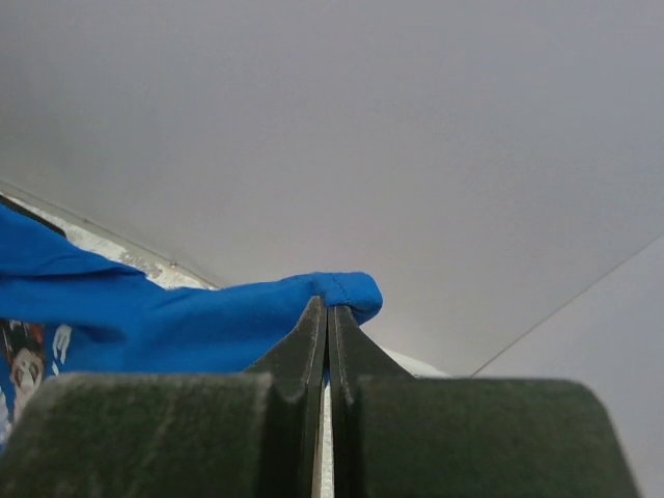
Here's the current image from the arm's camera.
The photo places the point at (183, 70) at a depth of 500 mm.
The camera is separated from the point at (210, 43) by 466 mm.
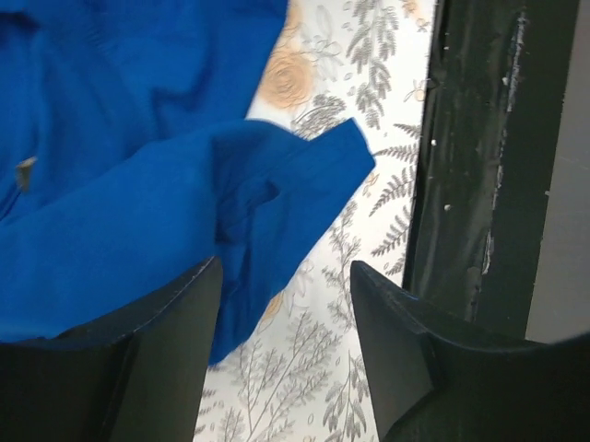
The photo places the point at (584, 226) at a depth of 317 mm.
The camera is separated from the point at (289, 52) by 240 mm.
